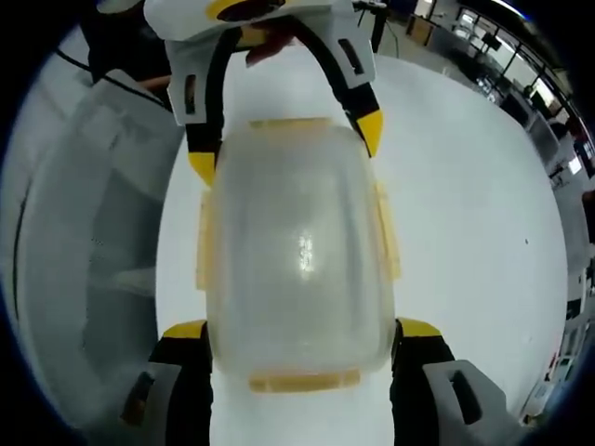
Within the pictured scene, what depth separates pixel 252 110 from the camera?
0.23 metres

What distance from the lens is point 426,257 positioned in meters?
0.18

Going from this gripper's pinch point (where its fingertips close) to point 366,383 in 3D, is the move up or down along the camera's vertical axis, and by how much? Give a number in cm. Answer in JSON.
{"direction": "down", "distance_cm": 9.3}

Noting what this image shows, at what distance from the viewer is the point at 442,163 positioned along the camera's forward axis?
0.703 ft

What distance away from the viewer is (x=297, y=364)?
9.2 centimetres

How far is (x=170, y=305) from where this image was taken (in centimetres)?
16.0

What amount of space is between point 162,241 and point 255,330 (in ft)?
0.51

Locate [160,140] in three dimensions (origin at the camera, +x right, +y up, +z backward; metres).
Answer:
(-0.191, 0.120, -0.200)

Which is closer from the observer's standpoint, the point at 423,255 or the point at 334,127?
the point at 334,127

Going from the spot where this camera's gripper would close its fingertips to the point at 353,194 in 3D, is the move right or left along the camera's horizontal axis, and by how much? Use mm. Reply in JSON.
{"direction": "right", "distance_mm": 25}

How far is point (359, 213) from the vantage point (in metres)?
0.12

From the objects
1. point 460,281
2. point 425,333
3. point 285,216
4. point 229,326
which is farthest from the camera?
point 460,281

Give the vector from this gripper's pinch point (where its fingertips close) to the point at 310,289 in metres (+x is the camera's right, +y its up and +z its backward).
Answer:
(-0.006, 0.021, 0.019)

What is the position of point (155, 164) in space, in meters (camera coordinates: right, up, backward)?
(-0.190, 0.083, -0.198)

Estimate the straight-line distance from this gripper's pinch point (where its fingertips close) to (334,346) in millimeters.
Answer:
35

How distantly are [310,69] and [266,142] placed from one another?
267mm

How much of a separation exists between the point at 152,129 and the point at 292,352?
0.29 metres

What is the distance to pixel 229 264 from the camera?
0.376ft

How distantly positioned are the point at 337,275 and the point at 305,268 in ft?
0.06

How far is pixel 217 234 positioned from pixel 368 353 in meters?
0.12

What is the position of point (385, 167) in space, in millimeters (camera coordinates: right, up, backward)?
(99, 70, -206)

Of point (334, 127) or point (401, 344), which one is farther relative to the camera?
point (334, 127)

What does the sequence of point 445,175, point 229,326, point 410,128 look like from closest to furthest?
point 229,326, point 445,175, point 410,128

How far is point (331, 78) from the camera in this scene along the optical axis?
99 millimetres

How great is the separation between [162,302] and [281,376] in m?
0.15

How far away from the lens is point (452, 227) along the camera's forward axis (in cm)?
18.6

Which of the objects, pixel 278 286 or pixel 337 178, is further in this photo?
pixel 337 178
